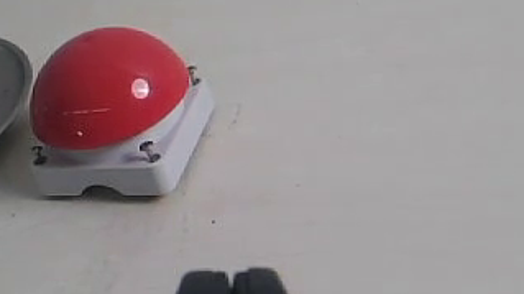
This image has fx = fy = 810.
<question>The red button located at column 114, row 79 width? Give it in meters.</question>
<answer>0.090 m</answer>
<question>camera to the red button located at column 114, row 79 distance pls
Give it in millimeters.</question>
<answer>436 mm</answer>
